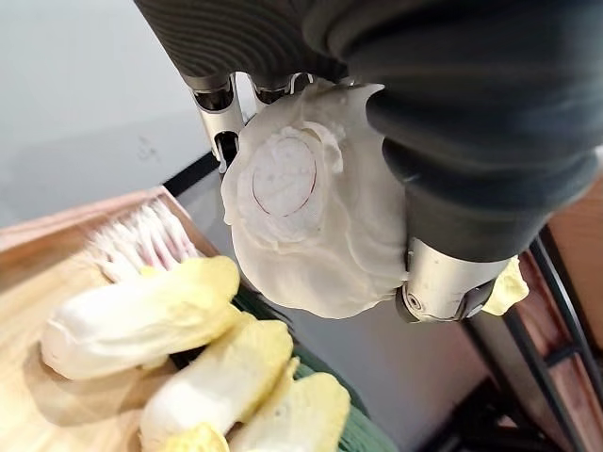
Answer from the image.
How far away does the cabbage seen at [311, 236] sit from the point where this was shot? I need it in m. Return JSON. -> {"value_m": 0.092}
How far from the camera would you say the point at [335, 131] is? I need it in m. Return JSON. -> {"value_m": 0.090}
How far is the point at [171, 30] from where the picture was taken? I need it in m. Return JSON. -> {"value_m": 0.076}
